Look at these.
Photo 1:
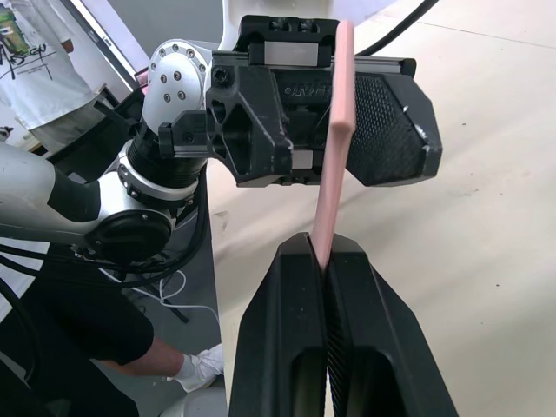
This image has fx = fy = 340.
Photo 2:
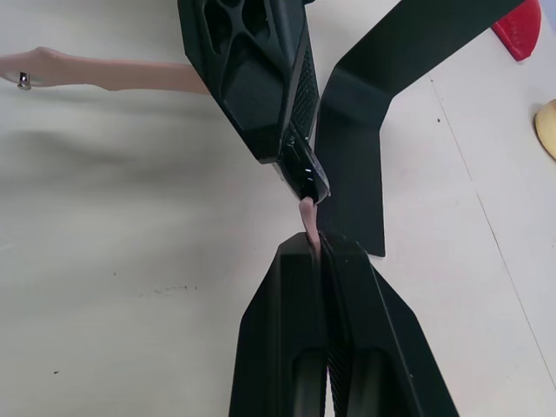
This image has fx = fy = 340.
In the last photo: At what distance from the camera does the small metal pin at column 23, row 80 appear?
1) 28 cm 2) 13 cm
2)
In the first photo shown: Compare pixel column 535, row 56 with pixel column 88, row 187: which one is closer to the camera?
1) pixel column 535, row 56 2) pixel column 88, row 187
2)
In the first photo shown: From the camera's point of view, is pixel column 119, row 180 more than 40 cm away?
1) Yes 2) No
2)
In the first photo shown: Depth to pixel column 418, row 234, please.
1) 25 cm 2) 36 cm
1)
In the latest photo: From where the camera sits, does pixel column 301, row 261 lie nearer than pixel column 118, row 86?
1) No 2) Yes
2)
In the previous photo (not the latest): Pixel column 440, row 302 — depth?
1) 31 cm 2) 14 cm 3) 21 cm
3)
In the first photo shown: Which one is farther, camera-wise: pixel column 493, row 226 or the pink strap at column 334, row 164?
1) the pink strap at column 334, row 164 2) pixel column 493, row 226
2)
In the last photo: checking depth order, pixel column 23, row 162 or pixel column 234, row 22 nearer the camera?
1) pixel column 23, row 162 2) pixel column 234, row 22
2)
